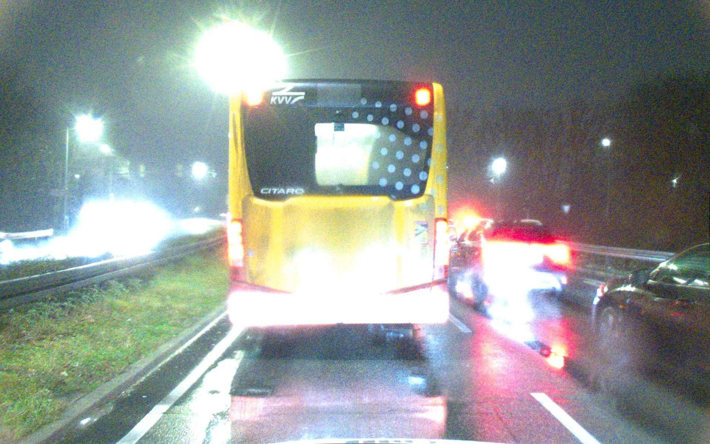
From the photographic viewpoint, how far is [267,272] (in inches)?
255

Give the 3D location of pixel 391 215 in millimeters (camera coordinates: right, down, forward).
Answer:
(336, -25, 6533)

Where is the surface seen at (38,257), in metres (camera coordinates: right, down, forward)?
(-4.09, 0.47, 7.58)

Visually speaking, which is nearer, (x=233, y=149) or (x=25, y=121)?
(x=233, y=149)

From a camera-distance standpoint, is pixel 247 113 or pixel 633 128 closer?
pixel 247 113

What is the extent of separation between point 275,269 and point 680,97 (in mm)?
33496

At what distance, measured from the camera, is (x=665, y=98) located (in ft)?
115

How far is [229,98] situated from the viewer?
642 cm

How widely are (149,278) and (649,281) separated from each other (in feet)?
30.9

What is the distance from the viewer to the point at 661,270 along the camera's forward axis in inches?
232

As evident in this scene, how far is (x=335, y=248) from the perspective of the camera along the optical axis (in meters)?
6.50

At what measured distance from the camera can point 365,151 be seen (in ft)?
21.4

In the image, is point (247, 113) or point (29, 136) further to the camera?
point (29, 136)

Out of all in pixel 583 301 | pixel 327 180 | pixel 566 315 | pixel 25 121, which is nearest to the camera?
pixel 327 180

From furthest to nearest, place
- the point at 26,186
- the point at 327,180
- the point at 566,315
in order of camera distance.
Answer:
the point at 26,186
the point at 566,315
the point at 327,180

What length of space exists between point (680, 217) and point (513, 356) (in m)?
19.2

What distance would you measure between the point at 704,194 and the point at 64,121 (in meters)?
50.4

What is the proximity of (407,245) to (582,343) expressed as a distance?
293 centimetres

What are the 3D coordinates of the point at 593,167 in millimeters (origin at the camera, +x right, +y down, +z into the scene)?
(14751, -3110, 37875)

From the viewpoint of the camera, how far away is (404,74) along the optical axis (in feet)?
21.3

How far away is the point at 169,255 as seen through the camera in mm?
13546

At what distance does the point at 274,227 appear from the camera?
6.48 meters

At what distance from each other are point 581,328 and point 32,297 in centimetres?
746
